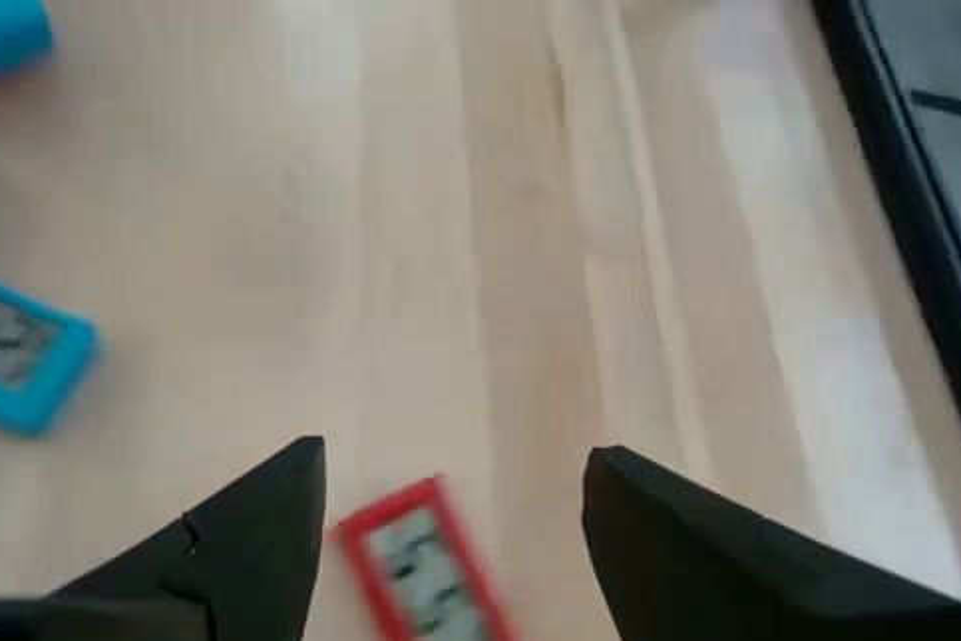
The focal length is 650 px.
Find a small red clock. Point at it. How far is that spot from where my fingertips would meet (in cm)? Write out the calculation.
Where the fingertips would meet: pixel (461, 463), depth ≈ 10.9 cm
Small red clock: pixel (426, 596), depth ≈ 19.0 cm
Ahead = object depth - fingertip depth = 19.0 - 10.9 = 8.1 cm
Right of the fingertips ≈ -0.2 cm
Down from the fingertips ≈ 5.3 cm
Total distance = √(ahead² + right² + down²) = √(8.1² + (-0.2)² + 5.3²) = 9.7 cm
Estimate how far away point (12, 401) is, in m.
0.174
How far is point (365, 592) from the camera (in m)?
0.196
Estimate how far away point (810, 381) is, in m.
0.282
